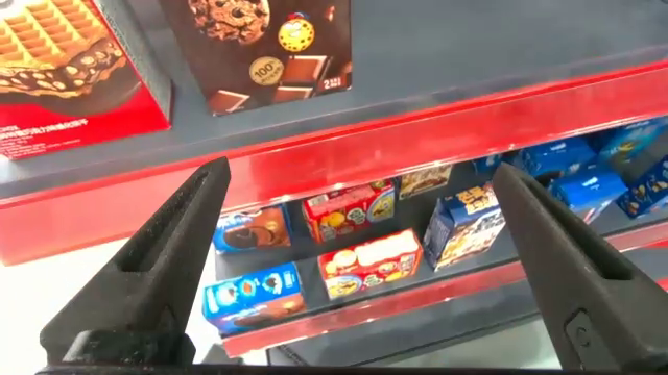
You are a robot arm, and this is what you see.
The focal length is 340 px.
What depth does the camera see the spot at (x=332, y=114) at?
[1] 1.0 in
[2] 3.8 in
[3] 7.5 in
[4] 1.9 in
3
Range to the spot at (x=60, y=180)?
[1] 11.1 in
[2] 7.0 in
2
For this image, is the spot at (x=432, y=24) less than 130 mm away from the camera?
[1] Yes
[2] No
2
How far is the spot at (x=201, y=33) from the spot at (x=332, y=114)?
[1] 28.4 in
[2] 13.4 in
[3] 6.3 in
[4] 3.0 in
4
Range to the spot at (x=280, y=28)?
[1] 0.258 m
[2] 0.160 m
2
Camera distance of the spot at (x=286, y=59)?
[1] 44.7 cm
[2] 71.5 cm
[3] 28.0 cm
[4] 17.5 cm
4
